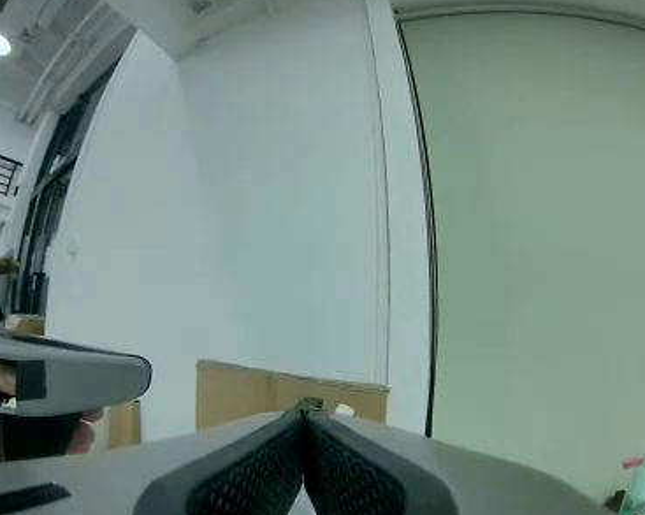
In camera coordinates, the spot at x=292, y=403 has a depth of six hundred twenty-one millimetres.
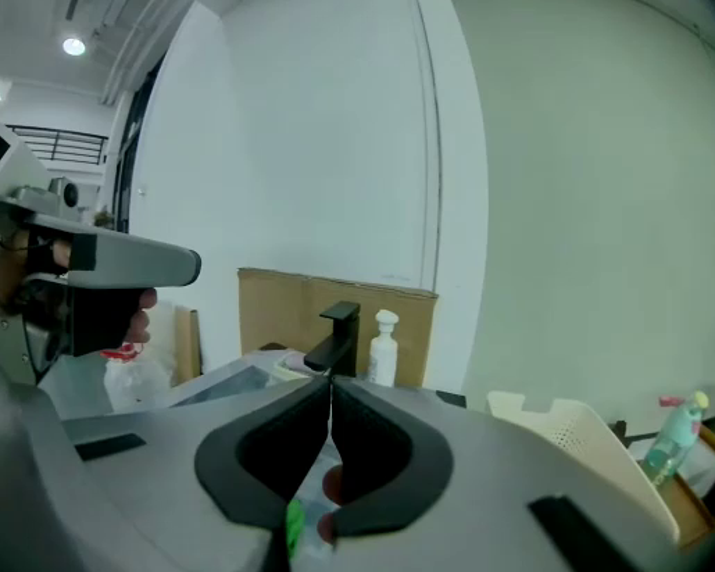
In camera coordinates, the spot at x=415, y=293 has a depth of four hundred thirty millimetres.
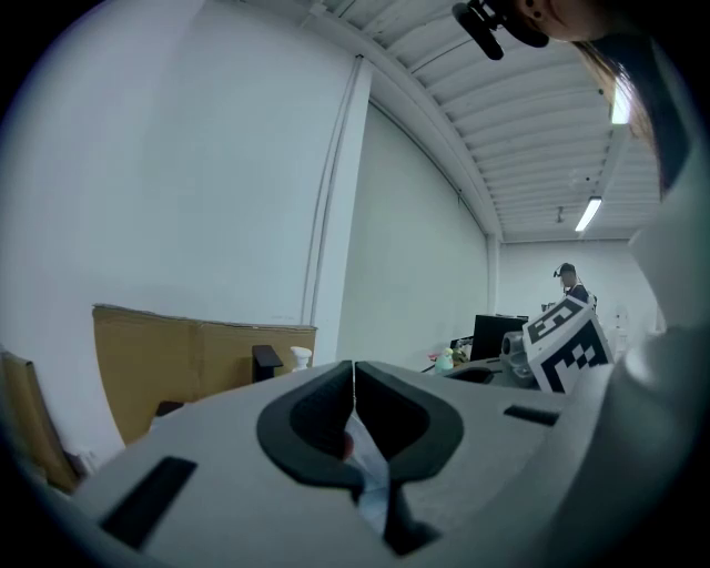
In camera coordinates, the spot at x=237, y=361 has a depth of three hundred forty-four millimetres.
